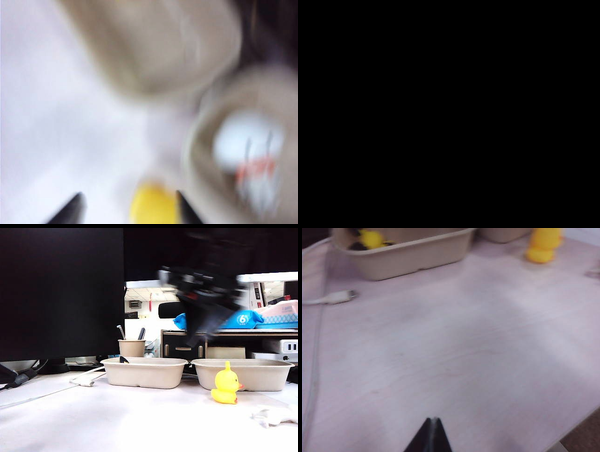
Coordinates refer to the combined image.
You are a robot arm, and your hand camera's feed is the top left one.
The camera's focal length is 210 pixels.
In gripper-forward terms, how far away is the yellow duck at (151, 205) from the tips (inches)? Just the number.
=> 2.1
